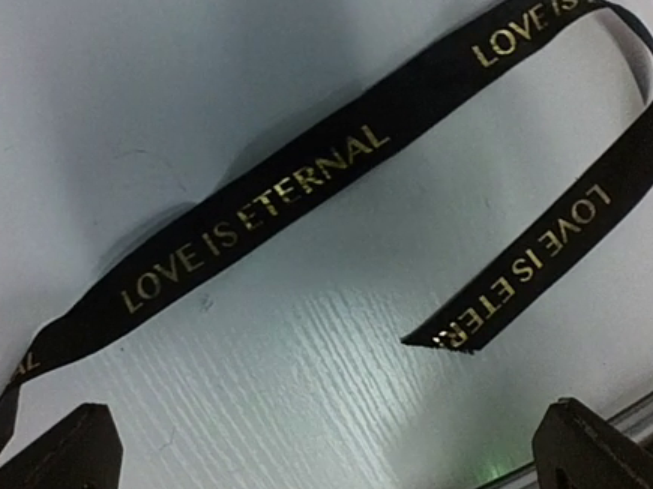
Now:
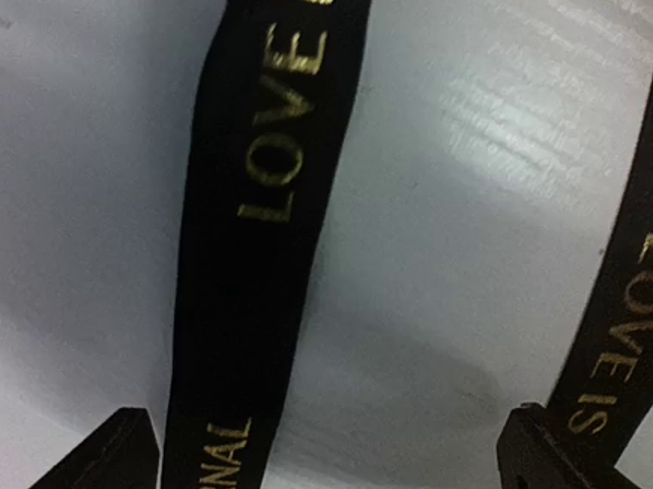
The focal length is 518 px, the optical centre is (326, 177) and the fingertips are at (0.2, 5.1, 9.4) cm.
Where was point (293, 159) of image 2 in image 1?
[508, 48]
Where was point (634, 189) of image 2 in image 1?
[603, 159]
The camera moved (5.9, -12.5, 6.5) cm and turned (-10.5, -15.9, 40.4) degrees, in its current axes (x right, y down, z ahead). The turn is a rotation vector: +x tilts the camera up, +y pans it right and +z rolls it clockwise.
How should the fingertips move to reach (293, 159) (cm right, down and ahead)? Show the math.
Same point in image 1: (508, 48)
Lens distortion: too large to triangulate
Depth ≈ 8.6 cm
Right of the camera = (x − centre x) × depth ÷ focal length = (293 − 326) × 8.6 ÷ 518 = -0.5 cm
Down from the camera = (y − centre y) × depth ÷ focal length = (159 − 177) × 8.6 ÷ 518 = -0.3 cm
From the fingertips = (right, down, depth) − fingertips = (-0.5, -0.3, 8.6) − (0.2, 5.1, 9.4) = (-0.7, -5.4, -0.8) cm
Would the fingertips close on that exact spot? no
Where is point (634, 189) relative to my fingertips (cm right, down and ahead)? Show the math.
Same point in image 1: (603, 159)
Lens distortion: too large to triangulate
Depth ≈ 8.1 cm
Right of the camera ≈ 5.5 cm
Down from the camera ≈ 0.2 cm
From the fingertips = (right, down, depth) − fingertips = (5.5, 0.2, 8.1) − (0.2, 5.1, 9.4) = (5.3, -4.9, -1.3) cm
Would the fingertips close on that exact spot? no
